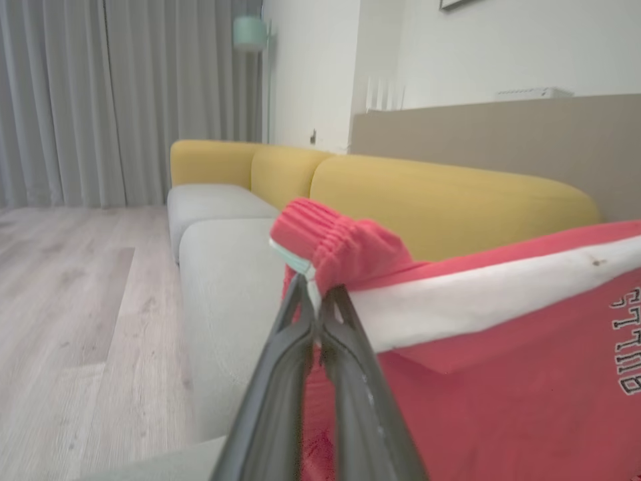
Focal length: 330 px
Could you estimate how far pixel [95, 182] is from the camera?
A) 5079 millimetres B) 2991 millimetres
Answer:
B
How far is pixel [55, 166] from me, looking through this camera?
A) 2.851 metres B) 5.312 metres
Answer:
A
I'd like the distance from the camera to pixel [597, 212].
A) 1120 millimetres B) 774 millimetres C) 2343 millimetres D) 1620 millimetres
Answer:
B
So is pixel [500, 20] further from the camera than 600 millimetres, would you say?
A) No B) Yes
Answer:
B
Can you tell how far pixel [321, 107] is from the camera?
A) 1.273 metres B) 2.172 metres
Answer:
B
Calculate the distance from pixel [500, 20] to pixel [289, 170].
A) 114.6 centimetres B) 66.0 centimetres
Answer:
A
